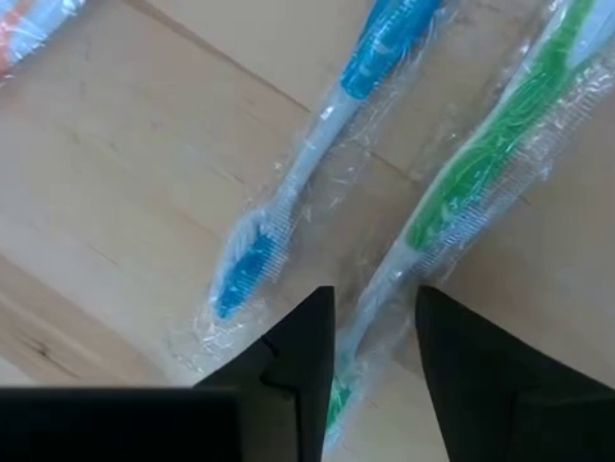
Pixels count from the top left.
1. If this photo were printed across a two-page spread, which page would the green-handled wrapped toothbrush at (478,180) be on, right or left?
right
2. If the image's left-right axis were kept as is, which side of the blue-handled wrapped toothbrush at (311,154) would the green-handled wrapped toothbrush at (478,180) be on: right or left?
right
